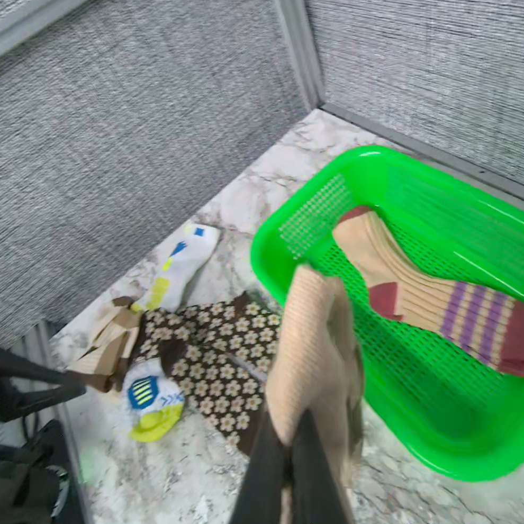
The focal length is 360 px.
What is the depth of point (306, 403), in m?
0.086
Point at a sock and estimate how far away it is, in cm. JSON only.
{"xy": [197, 244], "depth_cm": 68.7}
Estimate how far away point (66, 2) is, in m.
0.504
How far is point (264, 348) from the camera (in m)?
0.520
